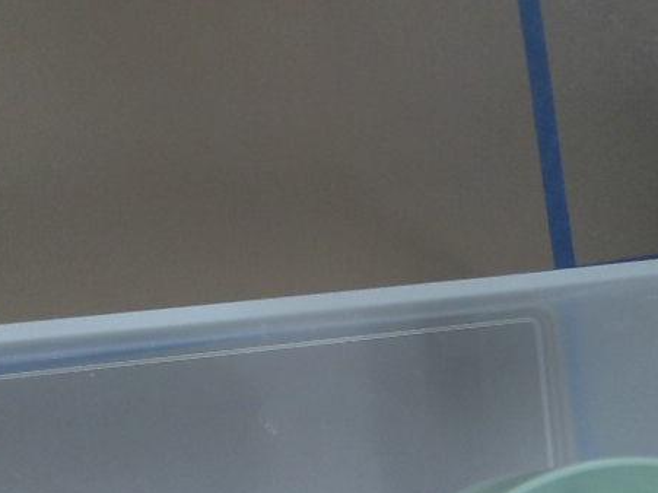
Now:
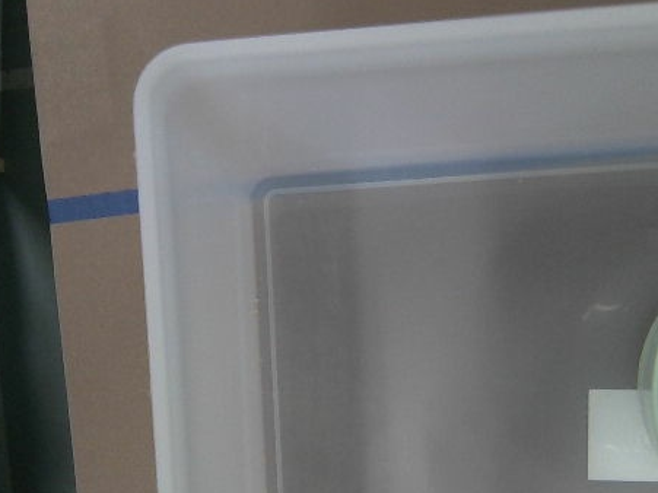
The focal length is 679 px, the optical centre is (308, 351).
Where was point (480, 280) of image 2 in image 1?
[61, 473]
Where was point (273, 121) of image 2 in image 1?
out of view
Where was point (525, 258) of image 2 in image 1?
[104, 448]
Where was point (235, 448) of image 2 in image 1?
out of view
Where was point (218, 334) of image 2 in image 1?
out of view
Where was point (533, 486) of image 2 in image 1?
out of view
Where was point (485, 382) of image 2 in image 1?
out of view
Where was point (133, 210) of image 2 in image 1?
out of view
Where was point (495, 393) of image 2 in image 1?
out of view
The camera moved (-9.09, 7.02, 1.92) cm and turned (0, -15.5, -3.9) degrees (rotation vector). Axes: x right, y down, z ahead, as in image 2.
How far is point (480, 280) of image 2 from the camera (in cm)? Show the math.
In image 1: (61, 473)
Lens distortion: small
Corrected for the turn = (61, 473) rotated by (0, 15.5, 3.9) degrees = (247, 456)
Parallax in x = 247 - 480 = -233 px
Pixels from centre = 247 - 308 = -61 px
Depth = (focal length · move right - pixels from centre · move ahead) / parallax = (679 · (-9.09) - (-61) · 1.92) / (-233) = (-6172.11 - (-117.12)) / (-233) = -6054.99 / (-233) = 26.0 cm
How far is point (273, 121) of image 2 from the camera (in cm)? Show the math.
In image 1: out of view, so can't triangulate
Depth by eye ≈ 20.7 cm
